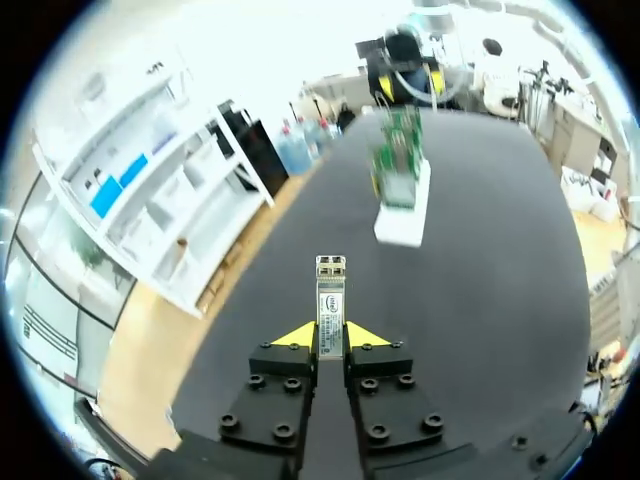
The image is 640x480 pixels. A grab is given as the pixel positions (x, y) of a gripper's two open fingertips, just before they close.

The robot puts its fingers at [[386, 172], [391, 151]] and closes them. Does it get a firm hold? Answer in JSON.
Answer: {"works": true}

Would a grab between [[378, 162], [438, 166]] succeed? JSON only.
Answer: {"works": false, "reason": "finger_hits_object"}

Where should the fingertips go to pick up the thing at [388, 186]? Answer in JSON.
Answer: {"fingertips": [[364, 161], [422, 163]]}

